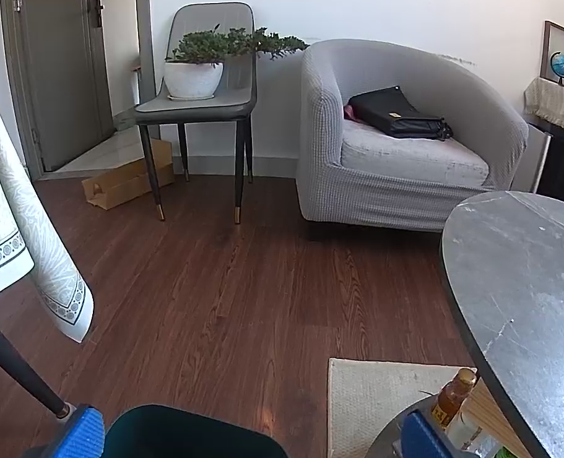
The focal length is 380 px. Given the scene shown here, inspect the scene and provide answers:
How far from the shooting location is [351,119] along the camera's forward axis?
1.368m

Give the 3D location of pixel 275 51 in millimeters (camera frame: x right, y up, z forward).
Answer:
(-13, 672, 1324)

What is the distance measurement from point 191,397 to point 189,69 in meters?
1.053

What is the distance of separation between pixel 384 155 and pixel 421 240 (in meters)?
0.435

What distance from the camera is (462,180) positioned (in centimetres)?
107.6

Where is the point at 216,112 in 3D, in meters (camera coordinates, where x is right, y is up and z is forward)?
(-0.206, 0.388, 1.203)

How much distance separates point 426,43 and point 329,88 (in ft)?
2.655

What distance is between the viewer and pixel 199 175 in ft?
5.948

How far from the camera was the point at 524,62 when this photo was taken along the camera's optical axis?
1.387 meters

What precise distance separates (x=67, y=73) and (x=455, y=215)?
8.043 feet

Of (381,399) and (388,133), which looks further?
(388,133)

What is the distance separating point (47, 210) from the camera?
1.525m

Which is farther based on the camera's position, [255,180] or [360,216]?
[255,180]

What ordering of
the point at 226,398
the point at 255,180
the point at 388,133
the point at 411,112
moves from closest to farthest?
the point at 226,398 < the point at 388,133 < the point at 411,112 < the point at 255,180

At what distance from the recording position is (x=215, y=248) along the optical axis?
4.047ft

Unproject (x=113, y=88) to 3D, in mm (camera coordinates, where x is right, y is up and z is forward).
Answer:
(-1204, 1103, 2511)

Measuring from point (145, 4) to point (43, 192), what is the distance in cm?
108.4

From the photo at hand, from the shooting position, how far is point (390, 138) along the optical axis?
1.157 m

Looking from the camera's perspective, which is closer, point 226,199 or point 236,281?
point 236,281

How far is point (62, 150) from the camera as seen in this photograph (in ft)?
6.848

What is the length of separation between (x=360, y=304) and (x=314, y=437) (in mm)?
438

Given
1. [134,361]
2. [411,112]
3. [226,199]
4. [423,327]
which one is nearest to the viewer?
[134,361]

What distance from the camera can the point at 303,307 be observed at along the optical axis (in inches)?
38.99
